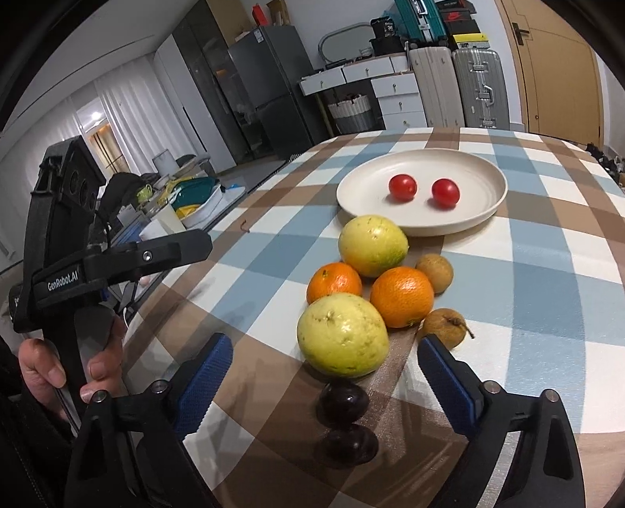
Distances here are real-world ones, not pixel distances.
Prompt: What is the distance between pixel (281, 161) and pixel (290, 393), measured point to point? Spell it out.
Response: two thousand five hundred sixty-eight millimetres

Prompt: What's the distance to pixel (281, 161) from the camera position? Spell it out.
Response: two thousand four hundred forty-nine millimetres

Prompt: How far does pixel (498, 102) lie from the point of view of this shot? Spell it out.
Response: one thousand twelve millimetres

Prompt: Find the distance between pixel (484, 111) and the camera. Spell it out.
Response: one thousand one hundred twenty-two millimetres

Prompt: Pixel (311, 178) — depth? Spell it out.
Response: four hundred seventeen millimetres

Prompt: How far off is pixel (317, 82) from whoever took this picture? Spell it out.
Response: one thousand six hundred thirty-five millimetres

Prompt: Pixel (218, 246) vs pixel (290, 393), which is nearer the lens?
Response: pixel (290, 393)

